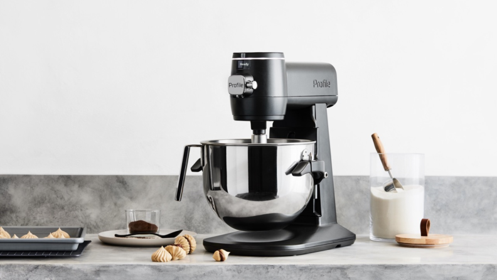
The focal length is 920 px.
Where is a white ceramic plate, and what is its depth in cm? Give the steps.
Position in the image: (140, 242)
Edges: (100, 239), (195, 235)
Size in the image = sqrt((195 - 100)^2 + (239 - 235)^2) = 95 px
Physical size ≈ 21.3 cm
Distance = focal length * physical size / size in the image = 920 * 21.3 / 95 = 206.3 cm
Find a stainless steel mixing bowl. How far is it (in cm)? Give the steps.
Position in the image: (253, 181)
Edges: (181, 170), (312, 191)
Size in the image = sqrt((312 - 181)^2 + (191 - 170)^2) = 133 px
Physical size ≈ 27.5 cm
Distance = focal length * physical size / size in the image = 920 * 27.5 / 133 = 190.2 cm
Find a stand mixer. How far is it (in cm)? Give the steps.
Position in the image: (273, 164)
Edges: (270, 254), (279, 53)
Size in the image = sqrt((279 - 270)^2 + (254 - 53)^2) = 201 px
Physical size ≈ 42.5 cm
Distance = focal length * physical size / size in the image = 920 * 42.5 / 201 = 194.5 cm
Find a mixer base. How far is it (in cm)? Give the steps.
Position in the image: (282, 241)
Edges: (203, 245), (355, 236)
Size in the image = sqrt((355 - 203)^2 + (245 - 236)^2) = 152 px
Physical size ≈ 32.5 cm
Distance = focal length * physical size / size in the image = 920 * 32.5 / 152 = 196.7 cm
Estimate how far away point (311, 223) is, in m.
2.06
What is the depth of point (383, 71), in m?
2.33
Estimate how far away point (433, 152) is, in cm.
233.0
